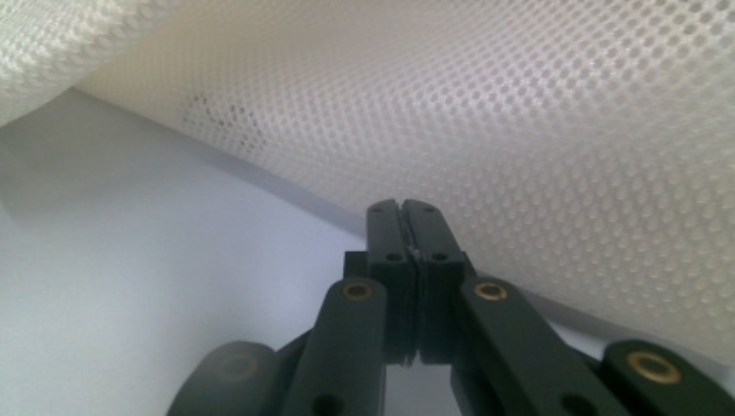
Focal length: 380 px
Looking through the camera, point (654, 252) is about 93 millimetres away.
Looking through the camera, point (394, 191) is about 138 millimetres away.
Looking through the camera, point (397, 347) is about 81 millimetres away.
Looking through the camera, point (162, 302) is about 148 millimetres away.
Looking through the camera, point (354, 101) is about 150 millimetres away.
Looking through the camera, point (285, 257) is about 156 millimetres away.
